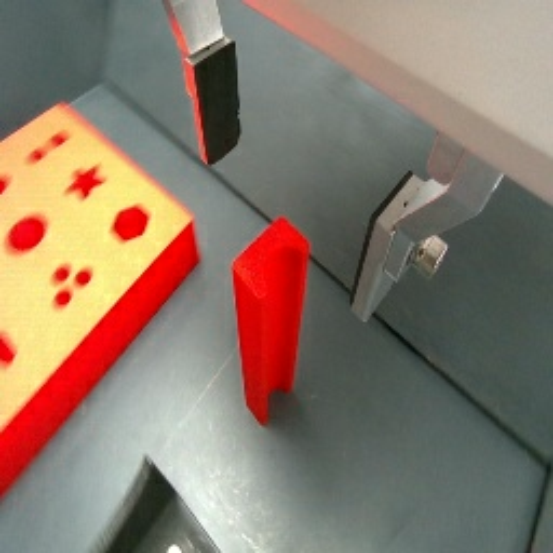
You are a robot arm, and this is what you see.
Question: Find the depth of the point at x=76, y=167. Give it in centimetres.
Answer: 35.2 centimetres

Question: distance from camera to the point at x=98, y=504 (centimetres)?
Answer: 25.9 centimetres

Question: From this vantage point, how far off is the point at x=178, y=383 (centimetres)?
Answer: 30.2 centimetres

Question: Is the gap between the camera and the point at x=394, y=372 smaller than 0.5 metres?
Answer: yes

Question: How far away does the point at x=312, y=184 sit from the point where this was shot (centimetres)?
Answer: 35.3 centimetres

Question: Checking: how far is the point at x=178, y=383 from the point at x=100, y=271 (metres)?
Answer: 0.101 metres

